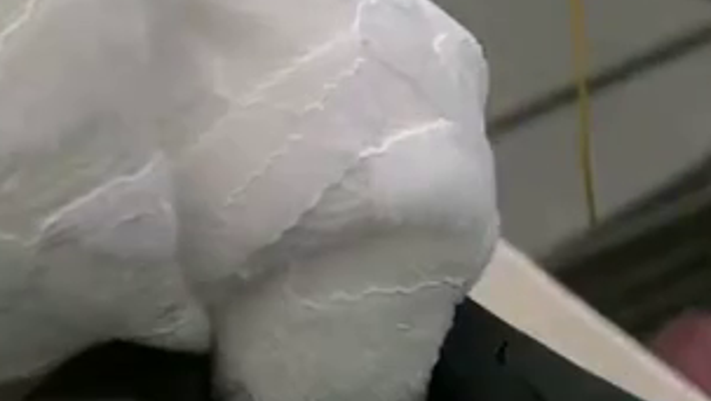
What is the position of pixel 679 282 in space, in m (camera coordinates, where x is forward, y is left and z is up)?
(0.605, -0.228, -0.057)

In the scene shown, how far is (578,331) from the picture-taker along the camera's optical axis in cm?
29.6

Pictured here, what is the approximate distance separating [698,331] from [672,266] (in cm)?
16.0

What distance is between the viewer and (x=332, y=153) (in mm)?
68

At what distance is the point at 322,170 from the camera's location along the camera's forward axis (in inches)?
2.66

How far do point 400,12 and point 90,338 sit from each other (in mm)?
44

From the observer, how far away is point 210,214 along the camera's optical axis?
67 mm

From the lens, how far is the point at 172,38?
0.068 metres

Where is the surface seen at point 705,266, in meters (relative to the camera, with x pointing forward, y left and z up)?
(0.617, -0.251, -0.045)

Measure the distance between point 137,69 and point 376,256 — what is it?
0.027 meters

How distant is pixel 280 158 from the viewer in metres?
0.067

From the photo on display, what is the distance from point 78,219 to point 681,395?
24.9 cm

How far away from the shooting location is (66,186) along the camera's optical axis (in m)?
0.062

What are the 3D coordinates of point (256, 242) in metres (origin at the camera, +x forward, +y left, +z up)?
(0.067, 0.009, -0.004)

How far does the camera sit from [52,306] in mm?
64

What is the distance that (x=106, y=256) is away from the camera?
0.064 metres

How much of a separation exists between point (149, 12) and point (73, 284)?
0.026m
